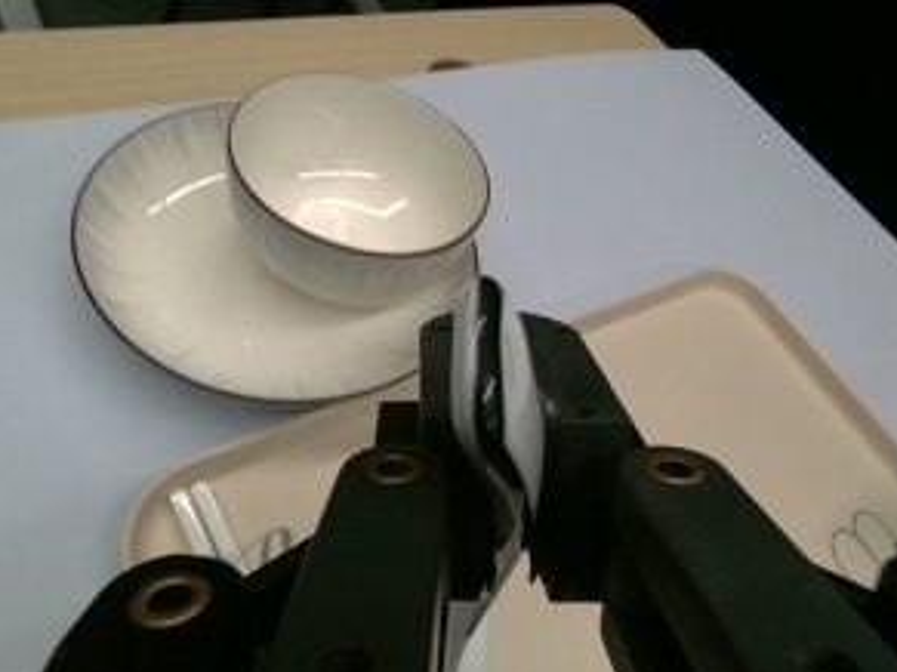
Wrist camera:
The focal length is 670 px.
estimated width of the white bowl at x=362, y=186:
11.1 cm
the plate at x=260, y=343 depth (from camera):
30.2 cm
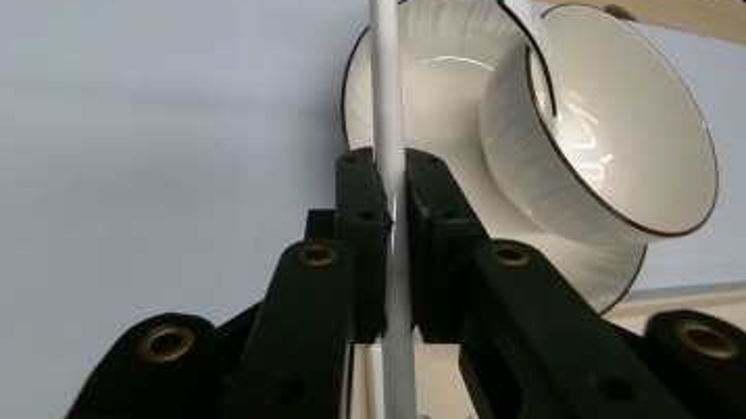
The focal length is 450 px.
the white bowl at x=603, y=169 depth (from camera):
23.9 cm
